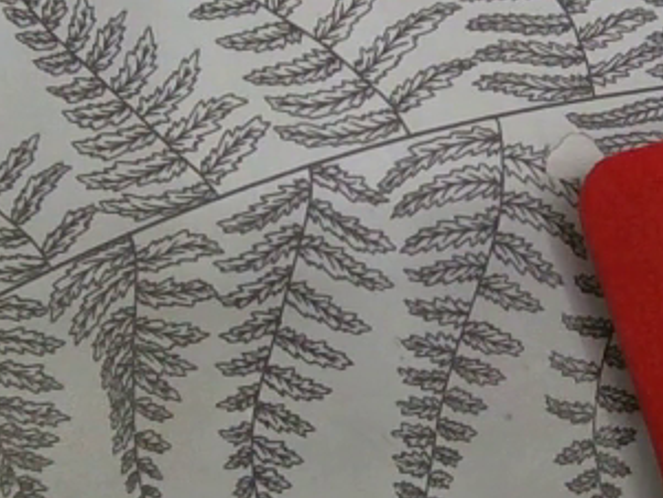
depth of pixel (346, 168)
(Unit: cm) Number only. 10.7
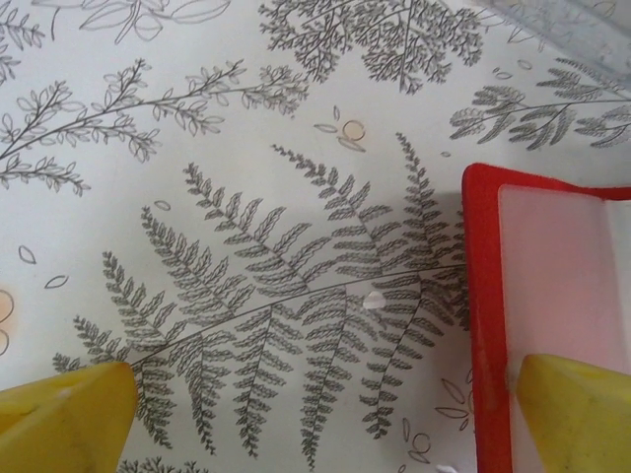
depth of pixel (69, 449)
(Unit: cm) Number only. 7.2
